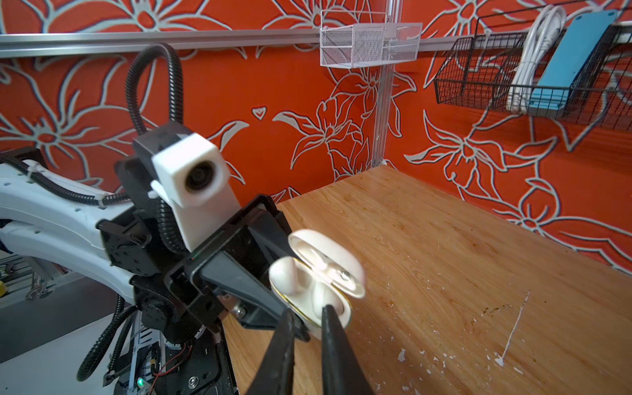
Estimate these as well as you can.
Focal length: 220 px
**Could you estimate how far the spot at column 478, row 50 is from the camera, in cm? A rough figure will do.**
55

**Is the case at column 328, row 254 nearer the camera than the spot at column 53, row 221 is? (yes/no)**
yes

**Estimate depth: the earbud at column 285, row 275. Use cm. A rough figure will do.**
12

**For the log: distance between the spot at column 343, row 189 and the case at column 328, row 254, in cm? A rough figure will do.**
65

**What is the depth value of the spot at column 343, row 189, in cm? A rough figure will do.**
76

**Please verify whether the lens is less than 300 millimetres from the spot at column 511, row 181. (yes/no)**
no

